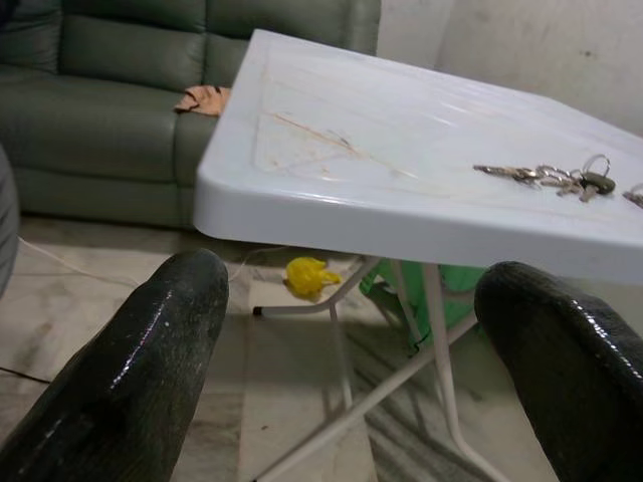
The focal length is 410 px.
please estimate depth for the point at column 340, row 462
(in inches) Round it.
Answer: 35 in
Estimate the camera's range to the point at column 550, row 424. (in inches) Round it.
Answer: 3 in
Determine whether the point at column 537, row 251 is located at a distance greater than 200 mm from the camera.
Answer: yes
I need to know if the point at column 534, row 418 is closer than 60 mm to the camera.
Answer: no
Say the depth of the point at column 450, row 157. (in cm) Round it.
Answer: 44 cm
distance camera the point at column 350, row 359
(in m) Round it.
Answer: 1.13 m
